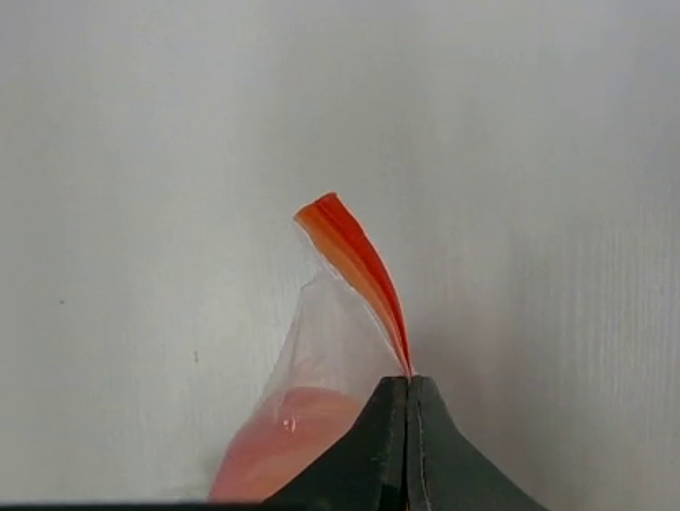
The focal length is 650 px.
What is the direct line distance between point 578,272 and point 304,32?
[A] 6.2 inches [B] 10.3 inches [C] 2.2 inches [D] 3.7 inches
Answer: [A] 6.2 inches
Which lies at a shorter distance from the camera: point 329,463 or point 14,156?
[A] point 329,463 [B] point 14,156
Answer: [A] point 329,463
Tell me the distance from the viewpoint to point 304,32.
[A] 5.7 inches [B] 2.8 inches [C] 1.4 inches [D] 11.6 inches
Answer: [D] 11.6 inches
How distant is point 395,130 from point 617,292?
[A] 9.3 inches [B] 4.5 inches
Answer: [B] 4.5 inches
For this image, determine the depth of point 395,130.
[A] 17.6 inches [B] 11.0 inches
Answer: [B] 11.0 inches
